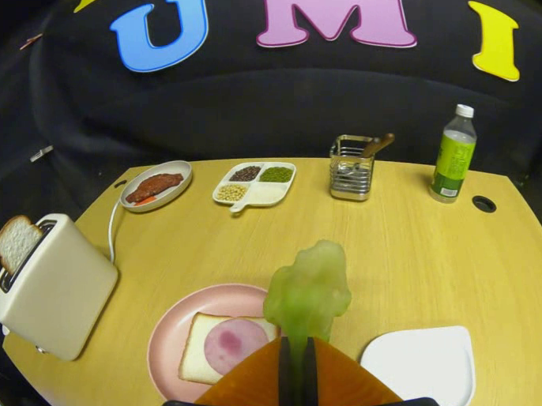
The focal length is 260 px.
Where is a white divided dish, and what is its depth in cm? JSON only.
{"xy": [255, 183], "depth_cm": 54.8}
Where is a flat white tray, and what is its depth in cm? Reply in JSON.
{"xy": [419, 366], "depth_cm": 23.9}
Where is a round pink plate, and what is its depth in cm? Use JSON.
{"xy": [167, 332], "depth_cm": 28.9}
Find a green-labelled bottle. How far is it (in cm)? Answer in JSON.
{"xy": [453, 156], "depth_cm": 38.3}
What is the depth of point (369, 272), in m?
0.363
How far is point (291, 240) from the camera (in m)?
0.428
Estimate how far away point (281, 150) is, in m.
0.683
